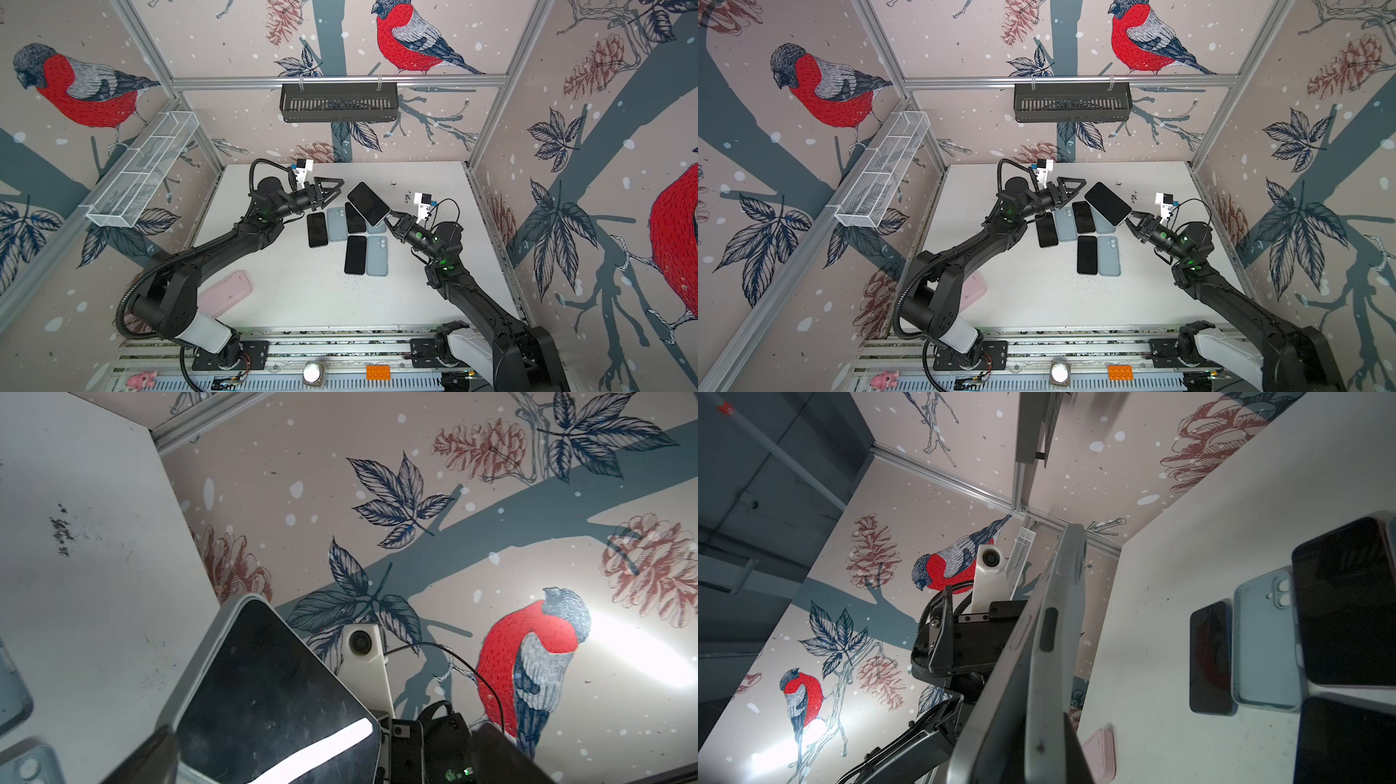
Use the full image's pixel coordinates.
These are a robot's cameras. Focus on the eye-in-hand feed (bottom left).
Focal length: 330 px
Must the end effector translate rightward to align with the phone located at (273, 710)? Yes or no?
no
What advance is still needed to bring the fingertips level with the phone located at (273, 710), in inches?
Something like 1.5 inches.
